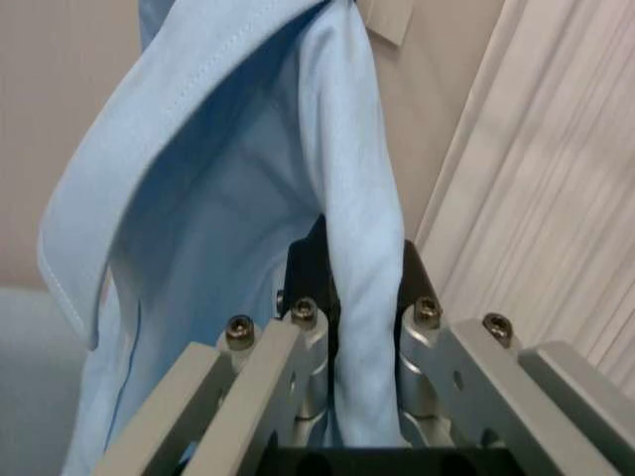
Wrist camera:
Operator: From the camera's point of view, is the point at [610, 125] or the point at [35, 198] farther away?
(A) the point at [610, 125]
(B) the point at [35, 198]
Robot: B
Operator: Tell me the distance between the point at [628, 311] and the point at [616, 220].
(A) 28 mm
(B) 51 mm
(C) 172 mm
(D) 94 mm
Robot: D
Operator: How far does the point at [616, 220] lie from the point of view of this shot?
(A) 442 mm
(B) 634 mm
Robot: A
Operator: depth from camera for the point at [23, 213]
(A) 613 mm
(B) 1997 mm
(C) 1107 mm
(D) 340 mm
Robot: A
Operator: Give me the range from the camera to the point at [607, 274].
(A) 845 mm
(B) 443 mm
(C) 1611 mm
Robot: B
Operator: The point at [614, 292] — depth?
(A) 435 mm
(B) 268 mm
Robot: A
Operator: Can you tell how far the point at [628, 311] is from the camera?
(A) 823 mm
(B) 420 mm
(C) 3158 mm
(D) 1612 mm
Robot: B
